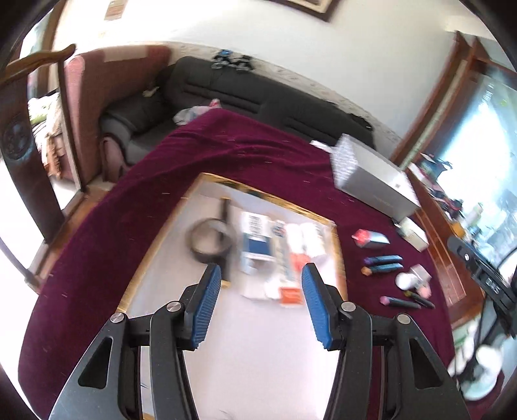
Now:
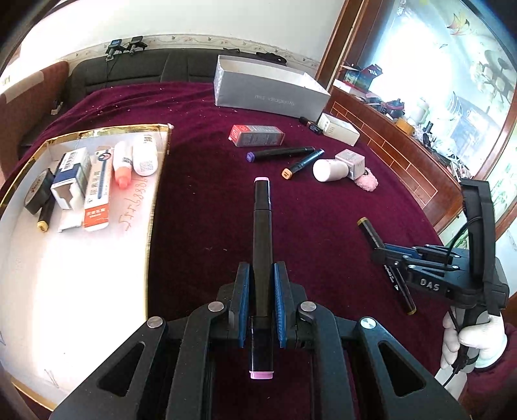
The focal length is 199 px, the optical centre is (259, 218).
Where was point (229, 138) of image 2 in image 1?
[353, 237]
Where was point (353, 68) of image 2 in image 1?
[431, 160]
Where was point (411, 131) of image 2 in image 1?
[462, 235]
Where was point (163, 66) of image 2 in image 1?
[266, 98]
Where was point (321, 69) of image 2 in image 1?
[402, 148]
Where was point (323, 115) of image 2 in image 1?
[407, 220]
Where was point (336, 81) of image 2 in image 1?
[412, 165]
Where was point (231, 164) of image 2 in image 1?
[358, 265]
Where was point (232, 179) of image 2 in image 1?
[359, 280]
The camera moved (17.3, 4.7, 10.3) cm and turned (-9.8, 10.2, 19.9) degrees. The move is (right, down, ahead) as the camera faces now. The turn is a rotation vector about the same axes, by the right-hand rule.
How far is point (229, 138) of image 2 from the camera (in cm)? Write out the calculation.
Match in image 1: (353, 237)
Lens distortion: too large to triangulate
Depth: about 30.9 cm
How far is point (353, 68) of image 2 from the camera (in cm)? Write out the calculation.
Match in image 1: (431, 160)
Lens distortion: too large to triangulate
Depth: about 90.1 cm
